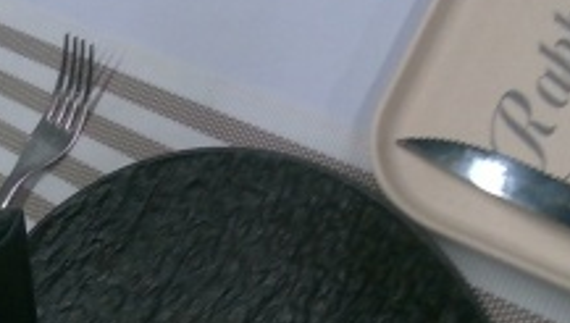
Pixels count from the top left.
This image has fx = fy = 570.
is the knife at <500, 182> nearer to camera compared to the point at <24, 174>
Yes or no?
yes

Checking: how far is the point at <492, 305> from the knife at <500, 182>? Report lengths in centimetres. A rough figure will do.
It's about 4 cm.

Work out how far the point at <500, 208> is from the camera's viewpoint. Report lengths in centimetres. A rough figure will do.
Somewhere near 20 cm.

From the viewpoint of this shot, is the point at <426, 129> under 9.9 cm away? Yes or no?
no

